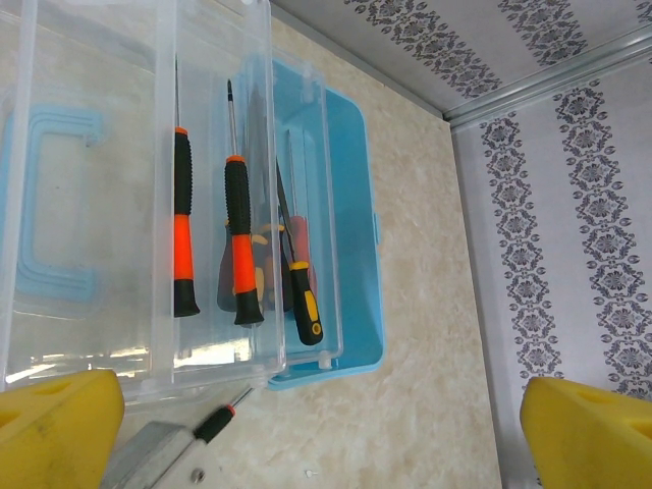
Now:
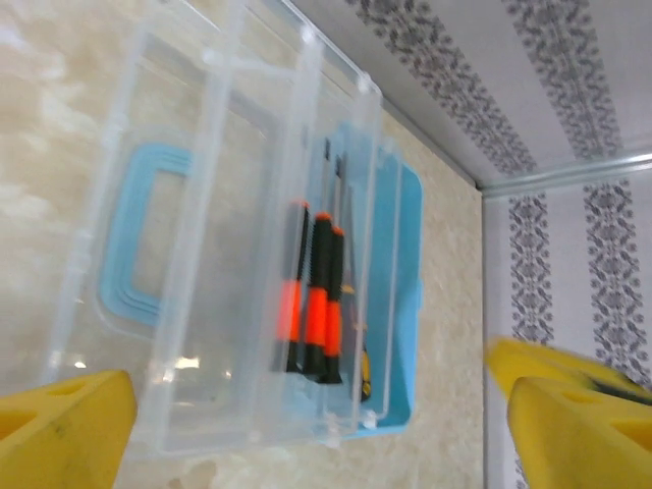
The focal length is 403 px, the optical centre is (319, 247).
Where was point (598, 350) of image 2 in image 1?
[589, 262]
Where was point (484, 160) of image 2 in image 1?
[445, 87]
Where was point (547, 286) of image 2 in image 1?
[530, 207]
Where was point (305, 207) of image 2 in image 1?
[180, 133]
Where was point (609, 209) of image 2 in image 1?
[582, 114]
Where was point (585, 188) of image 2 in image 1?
[555, 98]
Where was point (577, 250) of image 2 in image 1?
[555, 163]
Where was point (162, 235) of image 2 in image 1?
[66, 203]
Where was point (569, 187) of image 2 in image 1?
[539, 100]
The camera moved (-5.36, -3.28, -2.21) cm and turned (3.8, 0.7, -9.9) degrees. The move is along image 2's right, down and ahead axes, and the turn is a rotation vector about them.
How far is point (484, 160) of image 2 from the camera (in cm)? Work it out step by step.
Match in image 1: (445, 87)
Lens distortion: small
Without the rotation = (445, 87) rotated by (-3.8, -0.7, 9.9) degrees = (460, 140)
Parallax in x = 460 − 484 = -24 px
Pixels from centre = 460 − 319 = 141 px
Depth = (focal length × move right − pixels from centre × move ahead) ÷ parallax = (403 × (-5.36) − 141 × (-2.21)) ÷ (-24) = (-2160.08 − (-311.61)) ÷ (-24) = -1848.47 ÷ (-24) = 77.0 cm
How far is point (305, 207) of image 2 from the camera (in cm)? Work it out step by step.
Match in image 1: (180, 133)
Lens distortion: small
Without the rotation = (180, 133) rotated by (-3.8, -0.7, 9.9) degrees = (196, 139)
Parallax in x = 196 − 305 = -109 px
Pixels from centre = 196 − 319 = -123 px
Depth = (focal length × move right − pixels from centre × move ahead) ÷ parallax = (403 × (-5.36) − (-123) × (-2.21)) ÷ (-109) = (-2160.08 − 271.83) ÷ (-109) = -2431.91 ÷ (-109) = 22.3 cm
